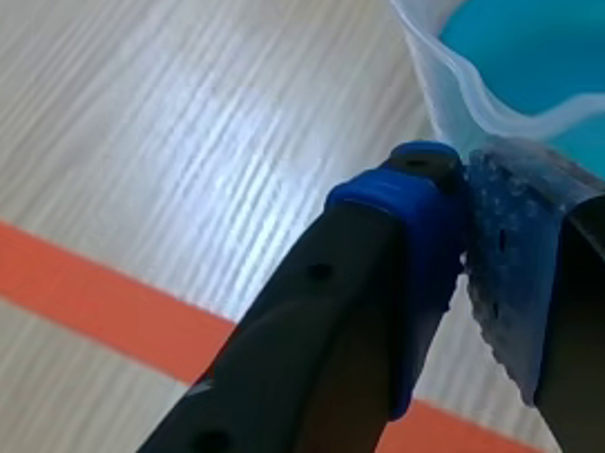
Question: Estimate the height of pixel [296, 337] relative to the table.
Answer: 14.7 centimetres

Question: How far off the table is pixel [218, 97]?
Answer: 0.0 centimetres

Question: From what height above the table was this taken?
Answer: 22.3 centimetres

